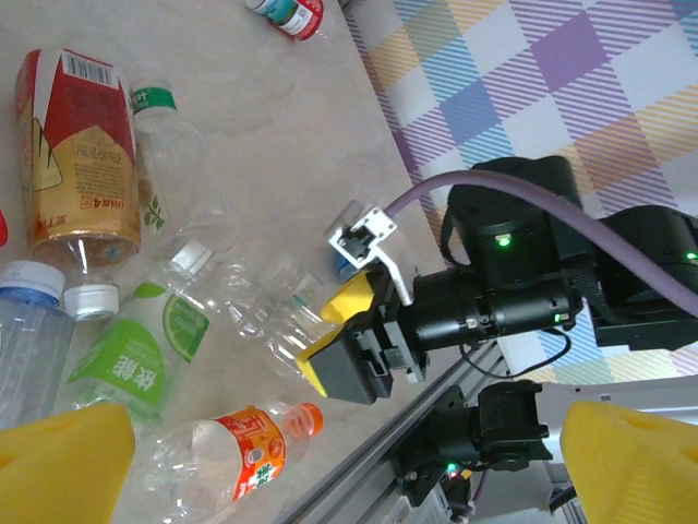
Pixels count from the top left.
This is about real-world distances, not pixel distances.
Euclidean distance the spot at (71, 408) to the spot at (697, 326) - 35.5 cm
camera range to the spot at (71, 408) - 24.2 cm
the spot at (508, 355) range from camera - 80.8 cm
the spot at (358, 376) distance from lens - 29.9 cm
